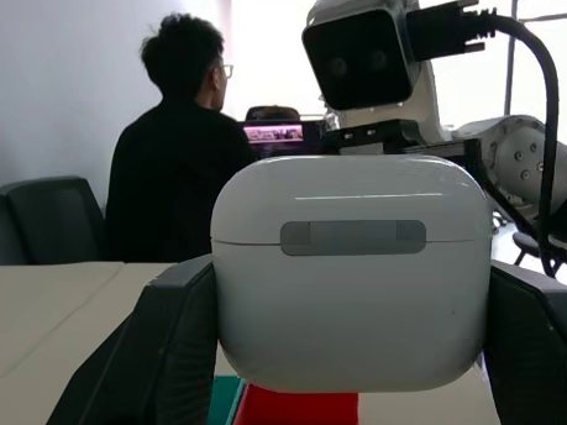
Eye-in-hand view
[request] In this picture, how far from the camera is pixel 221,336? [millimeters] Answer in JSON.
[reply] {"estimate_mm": 96}
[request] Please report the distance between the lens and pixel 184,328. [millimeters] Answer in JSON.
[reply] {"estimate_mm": 75}
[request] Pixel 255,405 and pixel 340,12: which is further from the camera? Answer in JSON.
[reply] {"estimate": "pixel 255,405"}
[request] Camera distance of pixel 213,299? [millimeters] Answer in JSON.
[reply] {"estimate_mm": 93}
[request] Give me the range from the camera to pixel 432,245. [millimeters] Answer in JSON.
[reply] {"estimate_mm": 86}
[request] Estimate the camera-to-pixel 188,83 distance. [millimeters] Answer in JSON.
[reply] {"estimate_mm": 1095}
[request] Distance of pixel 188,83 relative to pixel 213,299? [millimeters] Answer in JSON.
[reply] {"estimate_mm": 1062}
